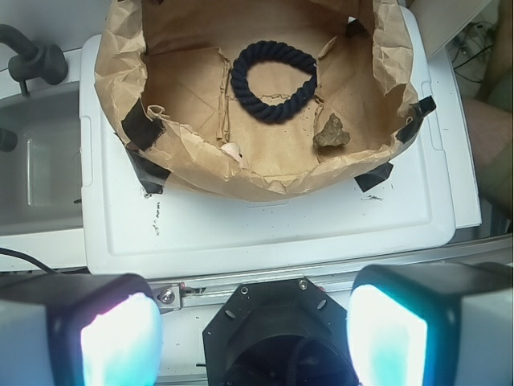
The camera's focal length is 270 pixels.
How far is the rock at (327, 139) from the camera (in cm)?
26.2
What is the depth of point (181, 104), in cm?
29.4
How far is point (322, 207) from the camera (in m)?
0.280
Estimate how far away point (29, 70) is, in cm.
28.7
